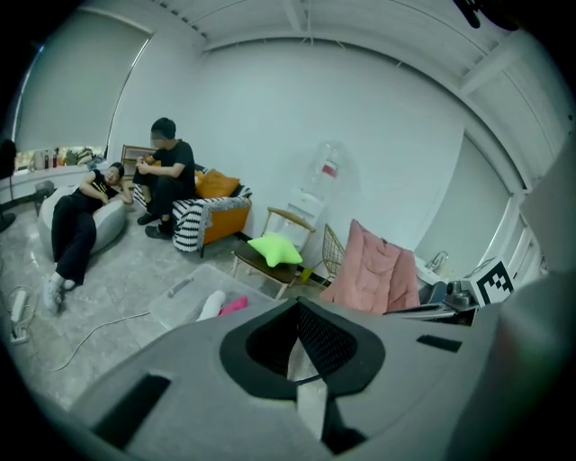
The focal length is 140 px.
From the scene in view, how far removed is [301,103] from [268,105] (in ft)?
1.189

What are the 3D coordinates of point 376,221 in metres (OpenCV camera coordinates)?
(0.796, -0.095, 1.189)

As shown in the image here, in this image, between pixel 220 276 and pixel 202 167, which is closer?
pixel 220 276

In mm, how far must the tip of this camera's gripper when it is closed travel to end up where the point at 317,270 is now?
1456

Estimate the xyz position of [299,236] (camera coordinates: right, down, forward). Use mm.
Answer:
(51, 46, 1164)

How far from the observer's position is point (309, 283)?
1463mm

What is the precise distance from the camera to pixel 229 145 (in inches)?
54.61

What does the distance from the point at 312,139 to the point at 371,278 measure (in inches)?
50.82

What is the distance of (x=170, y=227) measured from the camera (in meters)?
1.044

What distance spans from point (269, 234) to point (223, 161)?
124.7 centimetres

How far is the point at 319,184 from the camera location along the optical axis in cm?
106.5

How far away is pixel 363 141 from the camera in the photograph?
1.044 m

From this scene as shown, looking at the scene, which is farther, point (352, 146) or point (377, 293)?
point (352, 146)

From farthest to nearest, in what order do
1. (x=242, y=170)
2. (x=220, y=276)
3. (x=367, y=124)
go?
1. (x=242, y=170)
2. (x=367, y=124)
3. (x=220, y=276)

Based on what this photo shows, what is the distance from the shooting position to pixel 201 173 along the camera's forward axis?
1.486 meters

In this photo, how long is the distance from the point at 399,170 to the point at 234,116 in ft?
6.208

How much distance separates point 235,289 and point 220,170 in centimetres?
144.4

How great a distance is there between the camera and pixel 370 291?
789 millimetres

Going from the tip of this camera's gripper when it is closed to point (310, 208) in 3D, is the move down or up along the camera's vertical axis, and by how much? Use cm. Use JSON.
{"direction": "up", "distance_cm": 23.0}

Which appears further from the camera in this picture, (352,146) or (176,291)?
(352,146)

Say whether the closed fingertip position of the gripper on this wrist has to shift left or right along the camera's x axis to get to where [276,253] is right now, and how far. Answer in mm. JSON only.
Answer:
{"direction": "left", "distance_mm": 100}

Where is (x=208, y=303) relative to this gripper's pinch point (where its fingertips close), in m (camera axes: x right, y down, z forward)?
(-0.426, 0.307, 0.453)

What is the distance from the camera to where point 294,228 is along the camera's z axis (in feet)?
3.821

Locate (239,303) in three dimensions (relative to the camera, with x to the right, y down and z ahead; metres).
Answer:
(-0.293, 0.400, 0.668)

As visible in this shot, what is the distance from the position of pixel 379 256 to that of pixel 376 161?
0.864 m

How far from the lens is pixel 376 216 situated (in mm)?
1179

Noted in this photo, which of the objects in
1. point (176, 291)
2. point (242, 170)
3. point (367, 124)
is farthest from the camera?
point (242, 170)
